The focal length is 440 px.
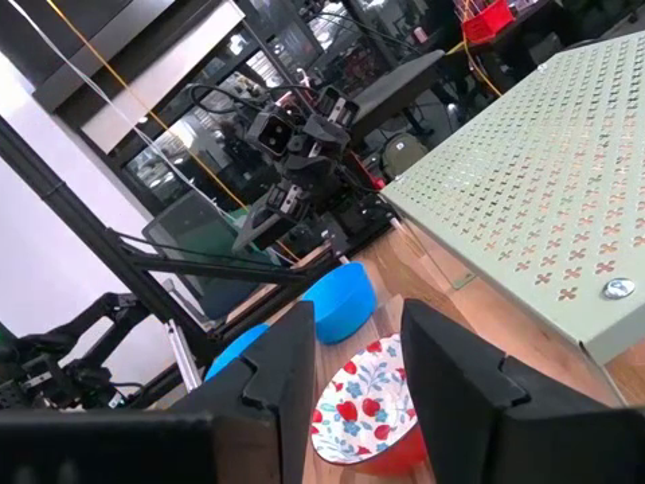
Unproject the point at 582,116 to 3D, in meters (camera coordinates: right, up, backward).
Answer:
(0.167, 0.081, -0.278)

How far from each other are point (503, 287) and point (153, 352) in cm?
101.0

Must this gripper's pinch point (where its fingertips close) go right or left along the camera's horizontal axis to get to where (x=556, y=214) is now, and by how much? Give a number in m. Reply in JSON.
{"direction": "right", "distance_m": 0.101}

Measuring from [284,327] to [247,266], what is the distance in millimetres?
716

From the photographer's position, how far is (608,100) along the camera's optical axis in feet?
0.891

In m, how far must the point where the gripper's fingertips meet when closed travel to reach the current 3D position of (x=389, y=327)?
0.404

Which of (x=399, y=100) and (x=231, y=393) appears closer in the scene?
(x=231, y=393)

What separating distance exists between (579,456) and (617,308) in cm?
12.0

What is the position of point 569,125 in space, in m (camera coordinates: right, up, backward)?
(0.158, 0.075, -0.279)

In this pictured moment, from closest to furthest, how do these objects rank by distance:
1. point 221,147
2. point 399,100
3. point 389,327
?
point 389,327
point 399,100
point 221,147

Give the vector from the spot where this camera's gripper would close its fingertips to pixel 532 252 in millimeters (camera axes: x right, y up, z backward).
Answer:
(84, 15, -87)

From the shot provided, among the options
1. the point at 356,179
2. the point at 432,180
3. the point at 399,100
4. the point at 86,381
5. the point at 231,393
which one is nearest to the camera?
the point at 231,393

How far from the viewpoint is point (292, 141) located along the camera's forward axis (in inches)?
23.40

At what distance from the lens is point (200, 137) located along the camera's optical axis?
2535mm

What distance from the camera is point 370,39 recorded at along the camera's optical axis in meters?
2.463

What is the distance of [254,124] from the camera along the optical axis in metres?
0.597

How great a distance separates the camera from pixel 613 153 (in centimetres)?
21.7

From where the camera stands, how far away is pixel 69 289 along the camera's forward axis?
1843mm

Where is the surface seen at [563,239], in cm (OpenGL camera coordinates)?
(10.4, 0.1, -18.8)

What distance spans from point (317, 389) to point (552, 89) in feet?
1.227

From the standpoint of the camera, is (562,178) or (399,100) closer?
(562,178)

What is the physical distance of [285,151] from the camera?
599 mm

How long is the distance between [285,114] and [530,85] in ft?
1.009

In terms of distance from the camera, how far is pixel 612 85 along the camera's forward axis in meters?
0.286

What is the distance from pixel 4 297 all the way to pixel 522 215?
6.840ft

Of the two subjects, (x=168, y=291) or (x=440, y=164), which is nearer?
(x=440, y=164)

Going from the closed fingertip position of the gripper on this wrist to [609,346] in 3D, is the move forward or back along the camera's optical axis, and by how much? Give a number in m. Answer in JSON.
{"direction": "forward", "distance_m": 0.029}
